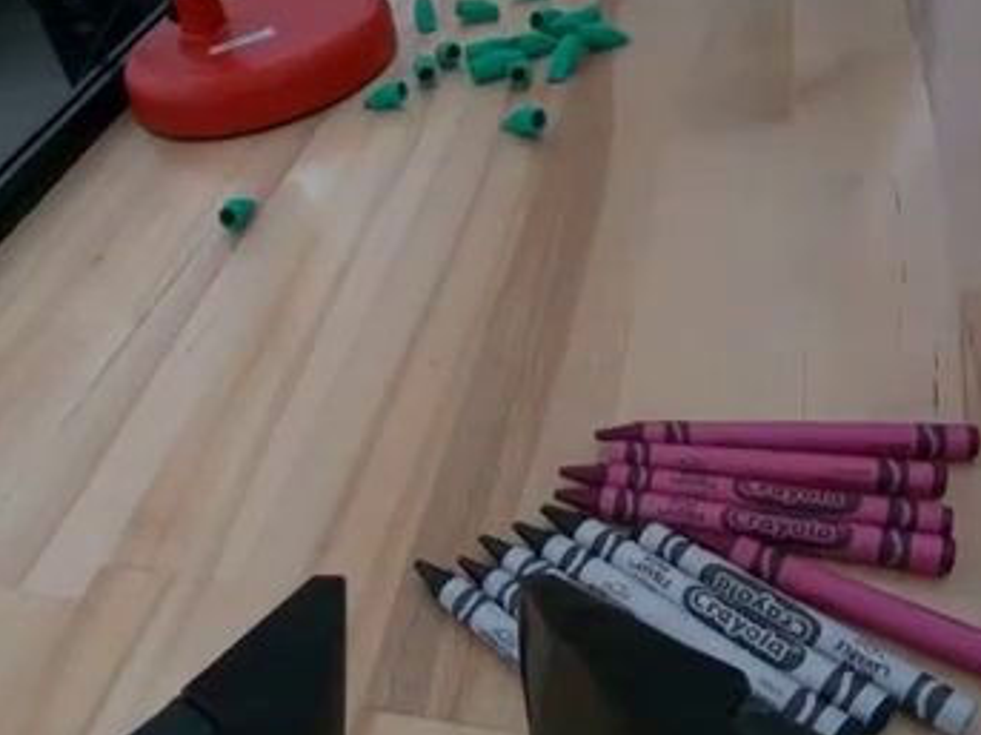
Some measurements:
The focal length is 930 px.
Prompt: What is the two-direction offset between the gripper axis and the grey-white paper-wrapped crayon near x=936, y=702 (cm)?
Response: right: 10 and down: 5

Prompt: What's the approach-axis offset to the grey-white paper-wrapped crayon near x=936, y=702 from the fingertips (cm)? Number only.
Response: 6

Prompt: Along the approach axis only, how far from the fingertips to the crayon group near x=739, y=496 (cm)? Number only.
Response: 12

Prompt: to reach the crayon group near x=739, y=496 do the jaws go right? (Y/N)
Response: Y

